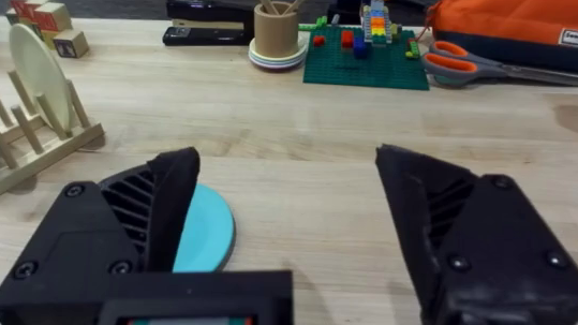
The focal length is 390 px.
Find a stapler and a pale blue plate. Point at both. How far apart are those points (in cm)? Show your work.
Stapler: pixel (212, 23), depth ≈ 58.6 cm
Pale blue plate: pixel (206, 245), depth ≈ 31.7 cm
Gap in the image plane ≈ 25.4 cm
Depth gap = 58.6 − 31.7 = 26.9 cm
Straight-line distance = √(gap in the image plane² + depth gap²) = √(25.4² + 26.9²) = 37.0 cm
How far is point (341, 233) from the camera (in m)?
0.333
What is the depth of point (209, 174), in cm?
38.6
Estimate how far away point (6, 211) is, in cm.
35.2
